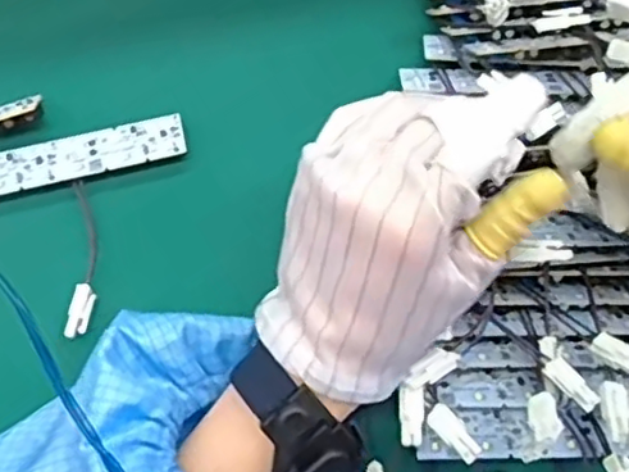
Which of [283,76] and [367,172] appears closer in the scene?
[367,172]

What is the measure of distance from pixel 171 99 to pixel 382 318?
0.29 metres

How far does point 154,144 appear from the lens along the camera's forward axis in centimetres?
41.3

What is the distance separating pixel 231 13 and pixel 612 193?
28.3cm

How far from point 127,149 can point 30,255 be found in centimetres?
8.0

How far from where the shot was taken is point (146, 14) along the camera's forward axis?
51.3 cm

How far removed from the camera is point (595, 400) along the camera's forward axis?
35.0cm

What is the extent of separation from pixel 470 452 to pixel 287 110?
269 mm

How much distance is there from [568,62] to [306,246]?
19.9 centimetres

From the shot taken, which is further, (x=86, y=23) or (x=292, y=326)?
(x=86, y=23)

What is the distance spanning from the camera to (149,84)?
1.735 ft

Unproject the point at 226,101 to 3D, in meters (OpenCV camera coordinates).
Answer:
(-0.060, -0.092, 0.530)

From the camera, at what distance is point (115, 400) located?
0.32 metres

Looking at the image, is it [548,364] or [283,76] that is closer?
[548,364]

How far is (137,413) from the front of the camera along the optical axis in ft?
1.06

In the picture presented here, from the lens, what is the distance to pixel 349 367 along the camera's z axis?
0.32 m

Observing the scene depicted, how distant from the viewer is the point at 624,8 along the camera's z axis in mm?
373

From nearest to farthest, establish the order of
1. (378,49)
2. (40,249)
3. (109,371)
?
(109,371)
(40,249)
(378,49)

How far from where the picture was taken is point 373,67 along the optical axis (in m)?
0.49

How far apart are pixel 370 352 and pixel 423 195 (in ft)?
0.23

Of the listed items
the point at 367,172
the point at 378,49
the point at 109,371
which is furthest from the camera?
the point at 378,49

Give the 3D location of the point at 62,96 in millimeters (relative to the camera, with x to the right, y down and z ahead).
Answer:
(-169, -94, 526)

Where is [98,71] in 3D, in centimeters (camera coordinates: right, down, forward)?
(-14.5, -11.2, 52.5)
